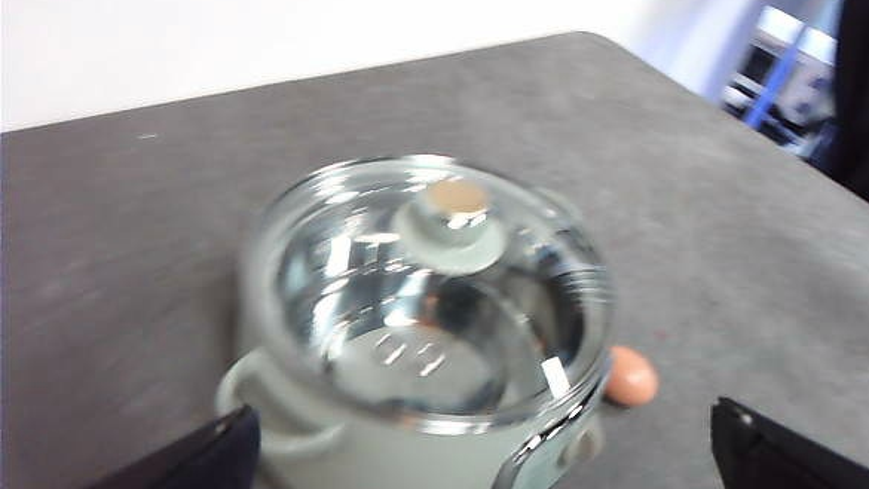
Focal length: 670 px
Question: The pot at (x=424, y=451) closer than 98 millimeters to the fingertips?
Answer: No.

